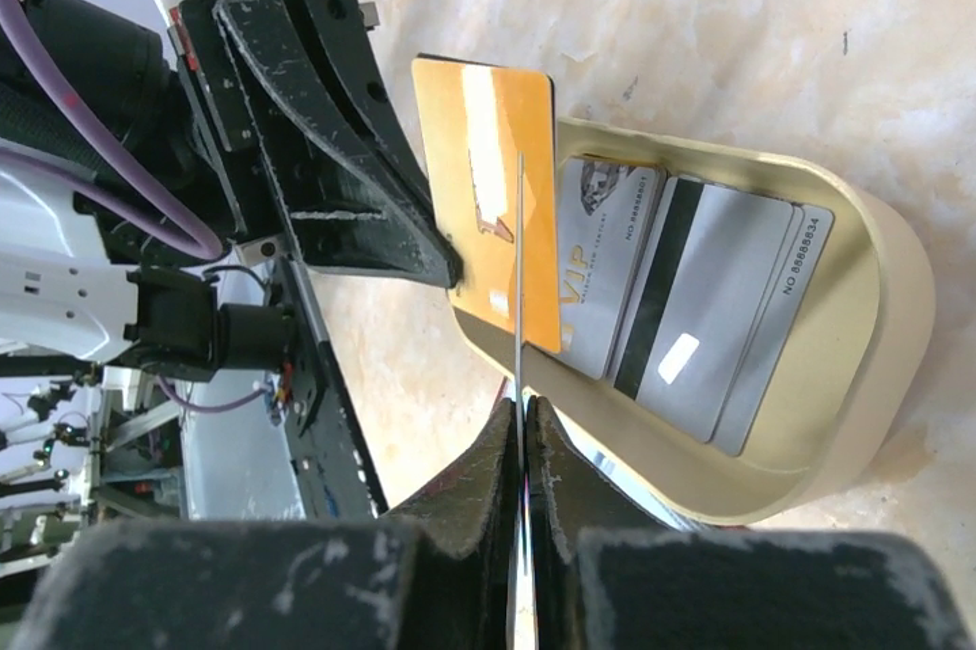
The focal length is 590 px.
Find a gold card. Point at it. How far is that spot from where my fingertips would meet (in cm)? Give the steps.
Where the fingertips would meet: pixel (526, 409), depth ≈ 14.9 cm
Gold card: pixel (483, 103), depth ≈ 15.8 cm
Forward = object depth − fingertip depth = 15.8 − 14.9 = 0.9 cm
Right of the fingertips ≈ -1.2 cm
Down from the fingertips ≈ -8.1 cm
Straight-line distance = √(forward² + right² + down²) = √(0.9² + (-1.2)² + (-8.1)²) = 8.2 cm
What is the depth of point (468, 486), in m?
0.09
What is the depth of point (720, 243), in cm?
20.3
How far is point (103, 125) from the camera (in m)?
0.23
